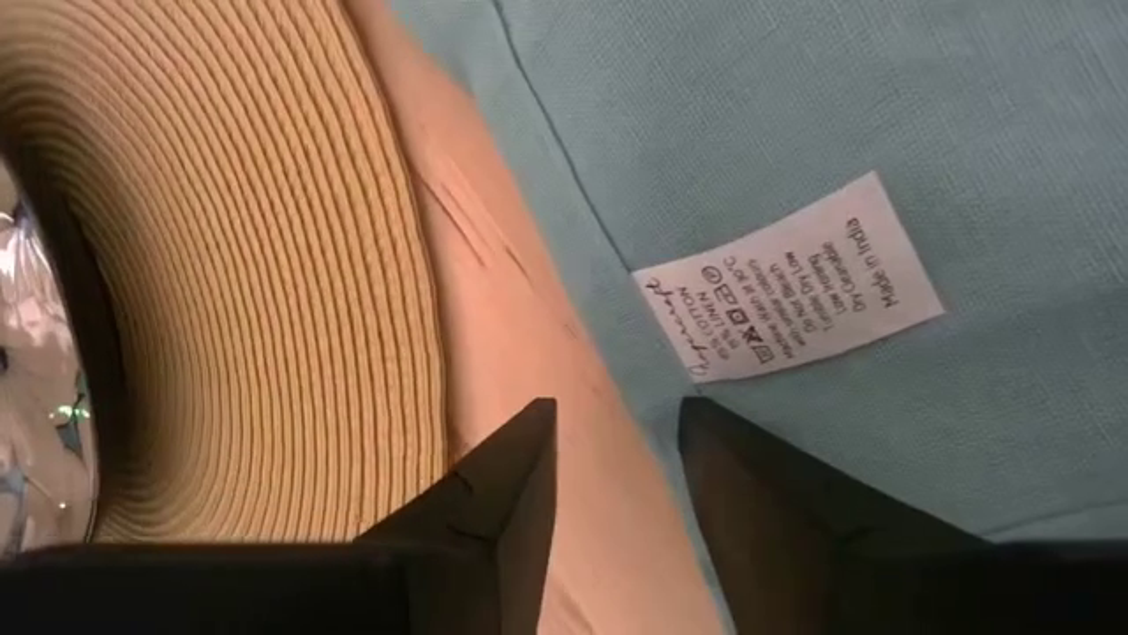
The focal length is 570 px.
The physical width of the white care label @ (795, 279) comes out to 2.3 centimeters.
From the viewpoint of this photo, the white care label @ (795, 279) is 8.9 centimeters away.
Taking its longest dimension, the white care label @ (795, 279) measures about 3.9 centimeters.
